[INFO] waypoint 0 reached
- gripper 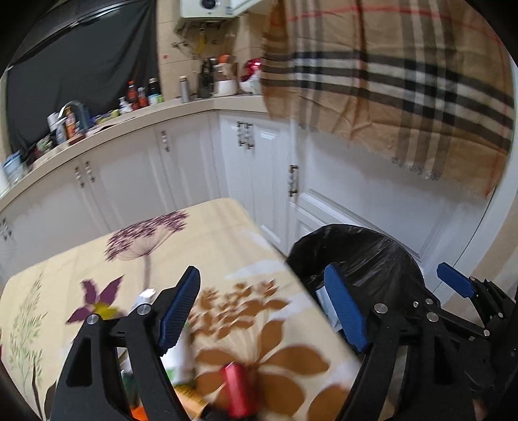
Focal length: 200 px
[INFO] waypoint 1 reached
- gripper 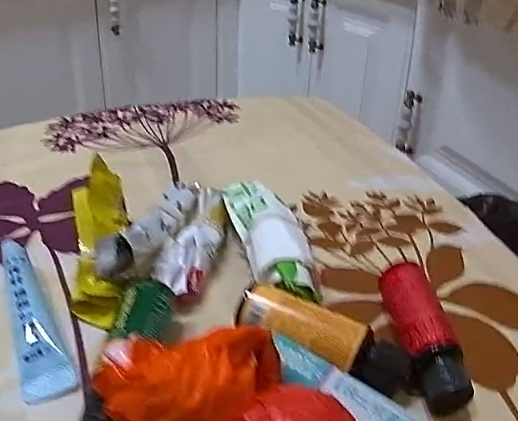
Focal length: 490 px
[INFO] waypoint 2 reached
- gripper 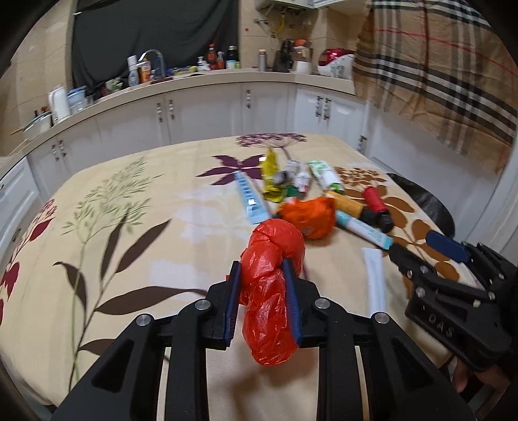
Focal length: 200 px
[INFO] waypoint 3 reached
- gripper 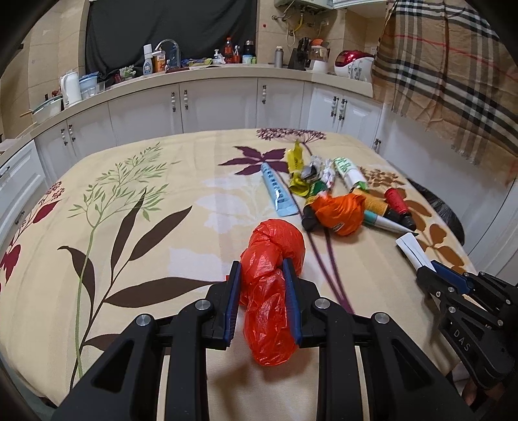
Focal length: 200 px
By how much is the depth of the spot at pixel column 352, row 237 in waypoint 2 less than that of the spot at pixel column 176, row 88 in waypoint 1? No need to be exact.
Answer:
100 centimetres
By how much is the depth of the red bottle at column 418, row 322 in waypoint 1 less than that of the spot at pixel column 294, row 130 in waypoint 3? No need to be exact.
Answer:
24 centimetres
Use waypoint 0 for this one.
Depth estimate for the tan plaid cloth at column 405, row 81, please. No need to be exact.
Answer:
21 centimetres
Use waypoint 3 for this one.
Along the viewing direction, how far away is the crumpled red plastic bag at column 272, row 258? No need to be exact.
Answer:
11 centimetres
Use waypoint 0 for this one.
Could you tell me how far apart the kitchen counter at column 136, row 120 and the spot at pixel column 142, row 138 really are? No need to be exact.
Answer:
10 centimetres
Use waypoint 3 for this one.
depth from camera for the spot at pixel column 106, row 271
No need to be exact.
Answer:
14 centimetres
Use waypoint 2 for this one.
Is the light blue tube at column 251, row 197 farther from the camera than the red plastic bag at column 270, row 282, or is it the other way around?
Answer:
The light blue tube
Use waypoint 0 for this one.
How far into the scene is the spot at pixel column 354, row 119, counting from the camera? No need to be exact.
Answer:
33 centimetres
